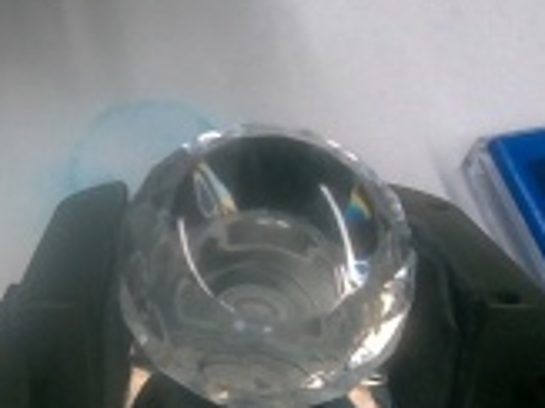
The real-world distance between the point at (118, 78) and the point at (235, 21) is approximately 1.7 inches.
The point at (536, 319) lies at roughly 2.9 inches from the camera.
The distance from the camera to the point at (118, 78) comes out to 8.5 inches.
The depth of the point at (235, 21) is 9.2 inches.
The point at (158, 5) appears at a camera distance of 9.2 inches.
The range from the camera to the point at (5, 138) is 7.9 inches.
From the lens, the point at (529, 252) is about 7.6 inches away.
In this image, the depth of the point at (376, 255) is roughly 2.9 inches.
